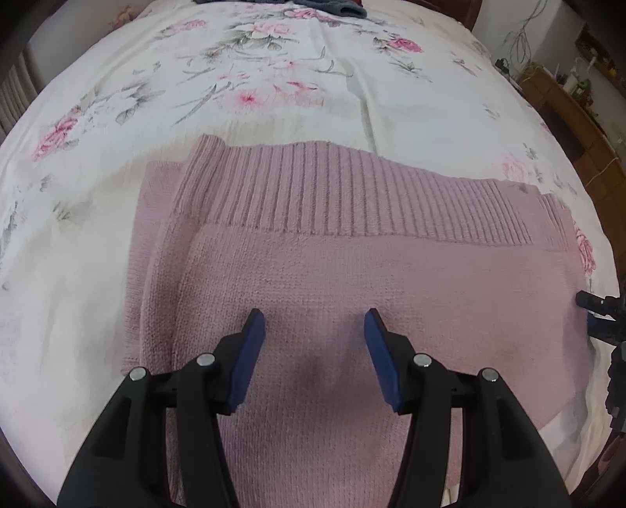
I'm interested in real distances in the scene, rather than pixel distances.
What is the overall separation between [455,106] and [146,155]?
1.345 feet

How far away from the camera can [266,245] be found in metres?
0.14

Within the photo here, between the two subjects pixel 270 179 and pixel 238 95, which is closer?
pixel 270 179

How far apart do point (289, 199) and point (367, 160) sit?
0.07 meters

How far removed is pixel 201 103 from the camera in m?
0.19

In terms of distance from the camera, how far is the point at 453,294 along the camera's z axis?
13.8 cm

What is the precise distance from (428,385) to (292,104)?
252mm

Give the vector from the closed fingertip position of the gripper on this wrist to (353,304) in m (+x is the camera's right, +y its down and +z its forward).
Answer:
(0.022, -0.008, 0.000)

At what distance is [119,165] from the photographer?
14.7cm

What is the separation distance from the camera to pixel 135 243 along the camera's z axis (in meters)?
0.13

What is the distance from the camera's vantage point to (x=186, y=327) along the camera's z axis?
0.11 m

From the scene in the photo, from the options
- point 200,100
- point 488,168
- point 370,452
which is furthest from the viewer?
point 488,168

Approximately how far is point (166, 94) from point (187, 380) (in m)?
0.30

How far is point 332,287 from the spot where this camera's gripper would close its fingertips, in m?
0.02

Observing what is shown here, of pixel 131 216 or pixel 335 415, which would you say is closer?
pixel 335 415

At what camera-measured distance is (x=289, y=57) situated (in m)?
0.26

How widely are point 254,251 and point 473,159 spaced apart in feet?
0.88

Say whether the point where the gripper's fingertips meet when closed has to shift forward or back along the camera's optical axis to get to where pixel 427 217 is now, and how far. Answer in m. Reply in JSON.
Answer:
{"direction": "forward", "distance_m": 0.030}

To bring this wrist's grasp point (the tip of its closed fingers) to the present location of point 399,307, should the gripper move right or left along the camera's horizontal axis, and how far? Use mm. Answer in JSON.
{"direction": "right", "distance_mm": 50}

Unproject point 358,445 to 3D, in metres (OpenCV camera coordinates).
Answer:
(0.025, 0.107, 0.104)

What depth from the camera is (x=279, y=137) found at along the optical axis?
19.1 centimetres

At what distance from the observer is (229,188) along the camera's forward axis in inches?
6.05

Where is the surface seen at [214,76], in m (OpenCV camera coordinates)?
(-0.125, -0.226, 0.217)

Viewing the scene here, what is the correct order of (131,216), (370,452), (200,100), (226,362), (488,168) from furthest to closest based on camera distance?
(488,168), (200,100), (131,216), (370,452), (226,362)

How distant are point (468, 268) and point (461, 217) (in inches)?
1.75

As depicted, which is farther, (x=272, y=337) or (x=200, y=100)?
(x=200, y=100)

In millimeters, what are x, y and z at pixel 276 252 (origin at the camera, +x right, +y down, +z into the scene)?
(-22, -3, 138)
